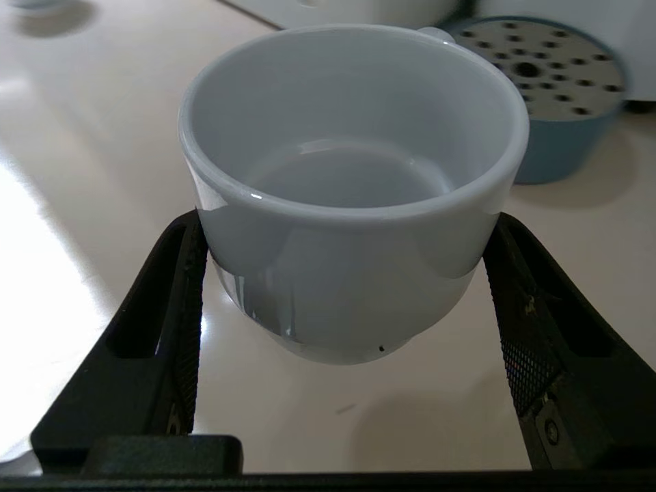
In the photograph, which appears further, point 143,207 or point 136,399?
point 143,207

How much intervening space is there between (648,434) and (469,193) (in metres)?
0.045

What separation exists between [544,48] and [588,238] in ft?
0.439

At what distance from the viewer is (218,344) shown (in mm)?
232

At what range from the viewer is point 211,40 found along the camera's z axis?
0.418m

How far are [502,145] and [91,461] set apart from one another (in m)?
0.096

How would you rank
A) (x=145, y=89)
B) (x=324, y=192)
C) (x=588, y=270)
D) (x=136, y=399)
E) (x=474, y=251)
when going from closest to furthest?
(x=136, y=399), (x=474, y=251), (x=324, y=192), (x=588, y=270), (x=145, y=89)

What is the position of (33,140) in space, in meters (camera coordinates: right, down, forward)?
(-0.232, -0.083, 0.338)

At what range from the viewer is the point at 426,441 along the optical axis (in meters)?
0.201

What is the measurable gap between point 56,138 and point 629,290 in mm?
402

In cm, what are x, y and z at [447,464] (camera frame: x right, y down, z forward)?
(5.2, 9.6, 19.6)

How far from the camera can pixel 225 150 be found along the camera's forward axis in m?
0.116

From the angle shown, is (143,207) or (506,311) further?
(143,207)

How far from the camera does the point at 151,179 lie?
1.008 ft

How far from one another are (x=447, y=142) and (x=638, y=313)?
0.600 feet

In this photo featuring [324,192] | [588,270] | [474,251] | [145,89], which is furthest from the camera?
[145,89]

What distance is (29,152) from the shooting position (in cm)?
32.9

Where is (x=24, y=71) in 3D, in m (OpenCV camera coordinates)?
(-0.282, -0.163, 0.399)

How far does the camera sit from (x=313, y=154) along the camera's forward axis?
13.7cm

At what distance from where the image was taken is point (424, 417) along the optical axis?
208mm

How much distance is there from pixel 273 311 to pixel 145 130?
0.956ft

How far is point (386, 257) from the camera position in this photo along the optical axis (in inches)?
3.32

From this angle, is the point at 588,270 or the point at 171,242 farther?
the point at 588,270
